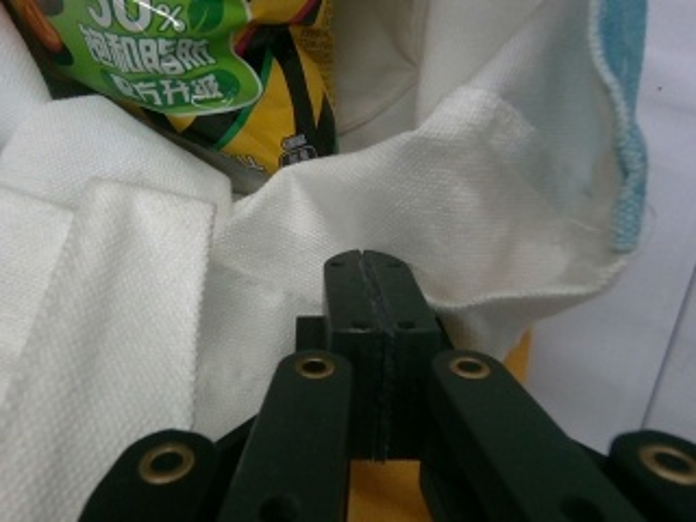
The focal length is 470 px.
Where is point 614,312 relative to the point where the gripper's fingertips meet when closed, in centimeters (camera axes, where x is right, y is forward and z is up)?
(6.6, 1.1, -0.7)

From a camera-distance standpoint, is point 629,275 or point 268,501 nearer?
point 268,501

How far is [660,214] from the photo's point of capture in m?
0.141

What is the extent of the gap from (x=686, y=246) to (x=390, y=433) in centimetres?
10.7

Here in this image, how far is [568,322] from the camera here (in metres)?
0.123

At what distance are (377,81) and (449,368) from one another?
4.96 inches

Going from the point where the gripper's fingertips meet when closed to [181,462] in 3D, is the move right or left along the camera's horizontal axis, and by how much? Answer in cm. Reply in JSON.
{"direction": "left", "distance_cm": 2.2}

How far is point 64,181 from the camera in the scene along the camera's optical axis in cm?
13.0

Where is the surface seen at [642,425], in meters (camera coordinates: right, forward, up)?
(0.066, 0.109, -0.037)

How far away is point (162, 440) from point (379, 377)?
3.5cm

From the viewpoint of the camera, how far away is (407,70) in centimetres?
16.8

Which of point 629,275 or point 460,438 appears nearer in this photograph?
point 460,438

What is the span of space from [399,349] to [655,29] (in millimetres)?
191

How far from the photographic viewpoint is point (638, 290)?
0.418ft

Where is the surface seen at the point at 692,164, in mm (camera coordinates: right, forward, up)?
(107, 152, 30)

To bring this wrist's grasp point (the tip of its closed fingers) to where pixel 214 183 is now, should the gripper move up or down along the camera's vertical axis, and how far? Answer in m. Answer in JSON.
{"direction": "up", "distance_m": 0.030}

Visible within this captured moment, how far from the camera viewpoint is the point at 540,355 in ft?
0.364

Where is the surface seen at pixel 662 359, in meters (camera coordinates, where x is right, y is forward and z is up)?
(0.075, 0.117, -0.024)

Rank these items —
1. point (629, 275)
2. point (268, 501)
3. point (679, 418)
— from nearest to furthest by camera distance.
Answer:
point (268, 501)
point (679, 418)
point (629, 275)

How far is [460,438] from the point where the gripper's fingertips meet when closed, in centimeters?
5.5

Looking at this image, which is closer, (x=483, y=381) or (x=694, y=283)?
(x=483, y=381)

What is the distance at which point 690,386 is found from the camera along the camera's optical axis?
0.374 feet

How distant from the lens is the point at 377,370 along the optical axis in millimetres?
78

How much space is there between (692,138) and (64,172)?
19.6 centimetres

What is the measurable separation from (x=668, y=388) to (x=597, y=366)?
16 millimetres

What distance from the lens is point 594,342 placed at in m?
0.120

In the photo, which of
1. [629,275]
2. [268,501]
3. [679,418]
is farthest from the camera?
[629,275]
